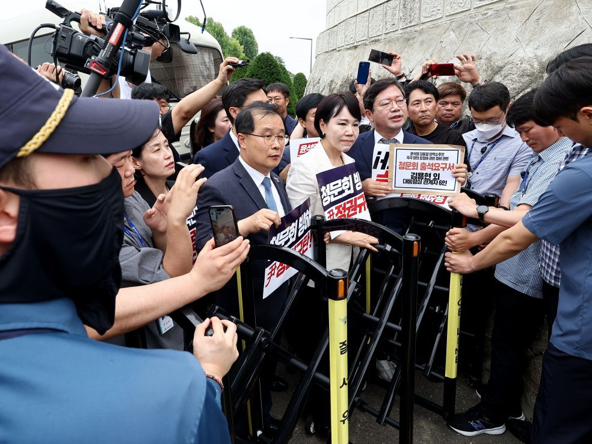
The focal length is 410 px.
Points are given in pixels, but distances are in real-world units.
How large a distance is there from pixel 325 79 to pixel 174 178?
38.9 ft

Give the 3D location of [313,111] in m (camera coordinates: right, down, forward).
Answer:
(0.18, -1.18, 4.33)

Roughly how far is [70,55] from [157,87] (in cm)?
134

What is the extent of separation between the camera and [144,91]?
13.0ft

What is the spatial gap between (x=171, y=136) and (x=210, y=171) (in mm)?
445

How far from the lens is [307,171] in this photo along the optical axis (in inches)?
108

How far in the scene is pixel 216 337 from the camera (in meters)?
1.22

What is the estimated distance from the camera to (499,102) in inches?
127

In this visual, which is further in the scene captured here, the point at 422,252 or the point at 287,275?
the point at 422,252

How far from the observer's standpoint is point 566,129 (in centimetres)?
177

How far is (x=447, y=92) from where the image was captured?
4290 millimetres

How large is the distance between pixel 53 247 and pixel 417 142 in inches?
123

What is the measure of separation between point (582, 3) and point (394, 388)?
21.2 feet

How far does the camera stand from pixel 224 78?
3.32 meters

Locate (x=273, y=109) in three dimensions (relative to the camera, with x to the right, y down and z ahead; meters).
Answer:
(-0.14, -0.70, 2.54)

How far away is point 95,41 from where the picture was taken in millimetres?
2787

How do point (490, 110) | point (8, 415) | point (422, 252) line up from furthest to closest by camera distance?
point (490, 110), point (422, 252), point (8, 415)

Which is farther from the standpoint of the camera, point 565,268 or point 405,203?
point 405,203

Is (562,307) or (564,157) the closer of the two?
(562,307)

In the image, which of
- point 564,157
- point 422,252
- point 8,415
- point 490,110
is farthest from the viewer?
point 490,110

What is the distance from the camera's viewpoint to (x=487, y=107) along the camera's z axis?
3249mm

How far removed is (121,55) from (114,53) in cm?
6

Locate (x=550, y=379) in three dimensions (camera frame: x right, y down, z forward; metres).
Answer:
(1.17, 0.73, 1.88)
